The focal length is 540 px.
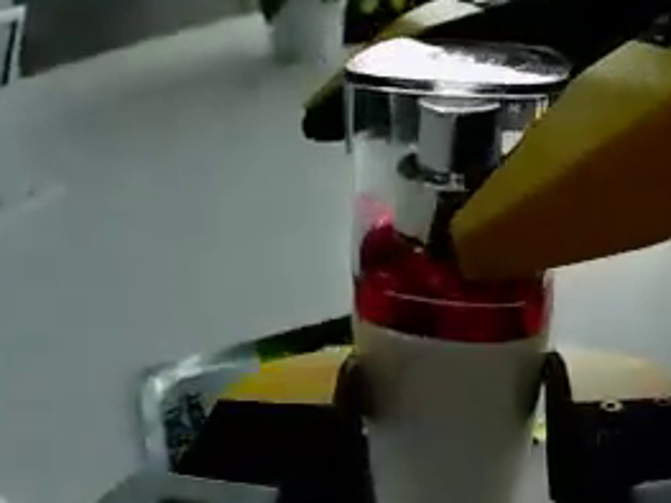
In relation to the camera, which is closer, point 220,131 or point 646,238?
point 646,238

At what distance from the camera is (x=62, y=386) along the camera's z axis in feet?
0.82

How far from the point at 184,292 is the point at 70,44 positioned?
116.22 inches

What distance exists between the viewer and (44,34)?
267.3cm

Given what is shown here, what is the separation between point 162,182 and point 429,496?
1.332ft

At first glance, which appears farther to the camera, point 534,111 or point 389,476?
point 389,476

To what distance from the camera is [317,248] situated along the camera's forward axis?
13.99 inches

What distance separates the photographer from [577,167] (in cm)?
6.3

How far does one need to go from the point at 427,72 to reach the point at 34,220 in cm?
42.5

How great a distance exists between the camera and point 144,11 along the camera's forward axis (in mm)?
2419

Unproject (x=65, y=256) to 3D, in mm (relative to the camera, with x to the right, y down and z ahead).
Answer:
(-197, 14, 360)

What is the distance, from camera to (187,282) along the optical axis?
33.1 cm

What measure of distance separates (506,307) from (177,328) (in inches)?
9.27

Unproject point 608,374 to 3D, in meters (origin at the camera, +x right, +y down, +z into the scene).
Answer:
(0.049, 0.025, 0.091)

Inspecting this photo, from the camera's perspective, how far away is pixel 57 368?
0.26m

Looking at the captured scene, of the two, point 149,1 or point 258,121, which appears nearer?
point 258,121

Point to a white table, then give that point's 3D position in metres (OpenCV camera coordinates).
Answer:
(52, 236), at (-0.223, 0.000, 0.385)

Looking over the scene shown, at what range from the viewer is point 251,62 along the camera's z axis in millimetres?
901
